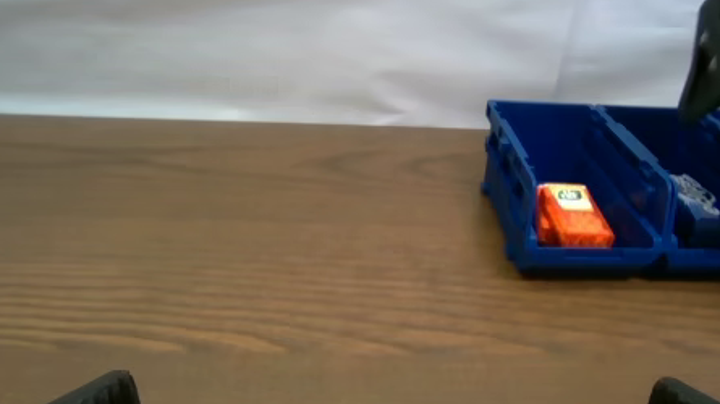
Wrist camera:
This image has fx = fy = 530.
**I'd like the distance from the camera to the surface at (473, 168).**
53.3 cm

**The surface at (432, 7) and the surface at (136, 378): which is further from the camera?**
the surface at (432, 7)

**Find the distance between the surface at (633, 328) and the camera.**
33.8 cm

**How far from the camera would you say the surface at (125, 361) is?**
31.0 cm

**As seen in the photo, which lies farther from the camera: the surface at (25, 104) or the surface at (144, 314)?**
the surface at (25, 104)

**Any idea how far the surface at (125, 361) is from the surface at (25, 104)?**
43.7 cm

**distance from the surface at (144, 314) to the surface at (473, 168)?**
33.5 cm

